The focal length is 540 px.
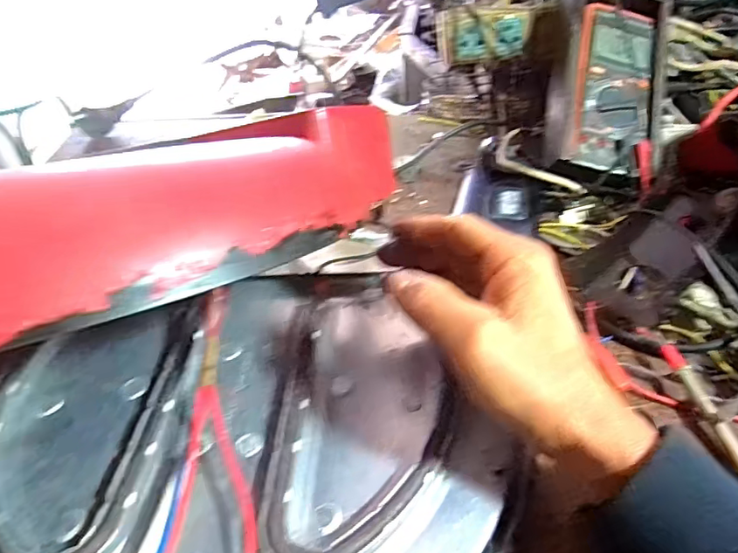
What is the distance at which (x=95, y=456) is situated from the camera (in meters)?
0.30

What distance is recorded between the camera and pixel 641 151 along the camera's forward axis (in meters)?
0.49

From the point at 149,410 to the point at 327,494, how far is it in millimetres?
104

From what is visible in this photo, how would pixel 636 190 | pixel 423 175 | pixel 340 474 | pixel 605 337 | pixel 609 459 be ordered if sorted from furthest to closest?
pixel 423 175
pixel 636 190
pixel 605 337
pixel 340 474
pixel 609 459

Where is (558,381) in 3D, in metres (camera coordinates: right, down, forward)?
(0.082, 0.045, 0.229)

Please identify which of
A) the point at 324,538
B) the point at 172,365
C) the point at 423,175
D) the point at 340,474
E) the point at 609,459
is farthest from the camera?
the point at 423,175

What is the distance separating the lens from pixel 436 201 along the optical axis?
52.6cm

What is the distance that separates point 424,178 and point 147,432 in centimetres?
35.6

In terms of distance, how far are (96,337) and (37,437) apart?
70mm

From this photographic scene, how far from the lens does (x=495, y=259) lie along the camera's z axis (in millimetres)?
256

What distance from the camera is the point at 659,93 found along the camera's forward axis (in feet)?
1.63

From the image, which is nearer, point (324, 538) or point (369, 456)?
point (324, 538)

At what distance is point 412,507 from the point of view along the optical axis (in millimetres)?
267

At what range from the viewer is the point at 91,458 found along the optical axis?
0.982 feet

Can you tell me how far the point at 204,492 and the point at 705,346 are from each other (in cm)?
31.6

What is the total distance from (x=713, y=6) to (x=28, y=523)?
847mm

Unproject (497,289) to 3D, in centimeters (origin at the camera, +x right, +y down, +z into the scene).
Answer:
(6.1, 0.6, 24.9)

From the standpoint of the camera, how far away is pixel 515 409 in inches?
9.07

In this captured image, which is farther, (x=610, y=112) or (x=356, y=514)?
(x=610, y=112)

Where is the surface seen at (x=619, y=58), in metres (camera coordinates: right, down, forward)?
(0.250, -0.217, 0.494)

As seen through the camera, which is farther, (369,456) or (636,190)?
(636,190)

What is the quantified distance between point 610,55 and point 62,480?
544 mm

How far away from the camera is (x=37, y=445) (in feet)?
0.99
